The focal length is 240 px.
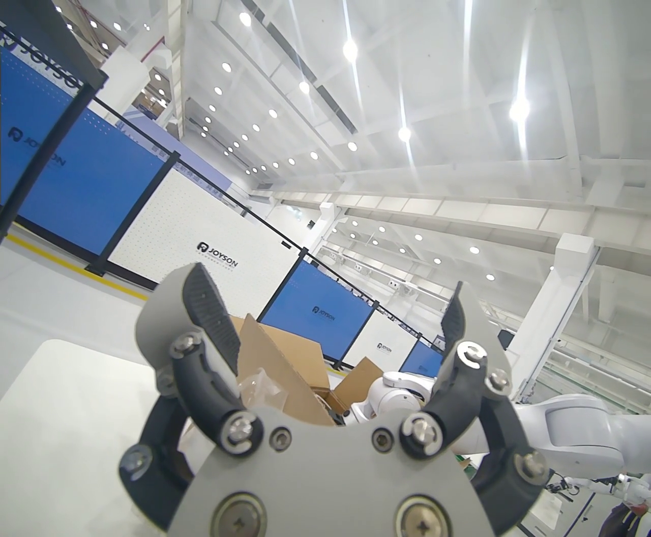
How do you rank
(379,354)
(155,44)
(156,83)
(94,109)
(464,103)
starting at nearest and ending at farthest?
(94,109)
(379,354)
(464,103)
(155,44)
(156,83)

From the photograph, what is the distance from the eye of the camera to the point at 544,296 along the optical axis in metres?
6.26

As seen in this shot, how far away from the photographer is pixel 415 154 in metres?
8.99

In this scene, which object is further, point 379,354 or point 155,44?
point 155,44

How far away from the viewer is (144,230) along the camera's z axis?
2003 millimetres

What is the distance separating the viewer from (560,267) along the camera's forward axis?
6.25 meters

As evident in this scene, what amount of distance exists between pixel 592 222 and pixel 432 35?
253.05 inches

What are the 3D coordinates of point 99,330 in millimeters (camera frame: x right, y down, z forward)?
(-1406, 377, 1388)

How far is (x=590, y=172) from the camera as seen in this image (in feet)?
20.14

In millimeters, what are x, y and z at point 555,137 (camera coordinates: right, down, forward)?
(5831, -3449, 5902)

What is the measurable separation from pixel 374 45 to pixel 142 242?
26.008ft

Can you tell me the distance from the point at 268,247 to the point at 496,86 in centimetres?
713.6

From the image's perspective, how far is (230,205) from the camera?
8.109 feet

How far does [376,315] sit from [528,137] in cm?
695.8

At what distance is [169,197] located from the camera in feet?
6.64

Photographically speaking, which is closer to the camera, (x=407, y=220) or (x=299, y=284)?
(x=299, y=284)

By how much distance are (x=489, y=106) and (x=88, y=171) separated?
27.523ft

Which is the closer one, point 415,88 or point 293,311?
point 293,311

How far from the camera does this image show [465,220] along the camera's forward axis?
8384mm

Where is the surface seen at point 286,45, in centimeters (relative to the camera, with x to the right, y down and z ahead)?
(-159.7, -761.5, 791.9)

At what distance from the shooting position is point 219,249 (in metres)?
2.34

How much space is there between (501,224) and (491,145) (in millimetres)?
2423

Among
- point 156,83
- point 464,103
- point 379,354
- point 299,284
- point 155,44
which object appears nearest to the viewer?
point 299,284
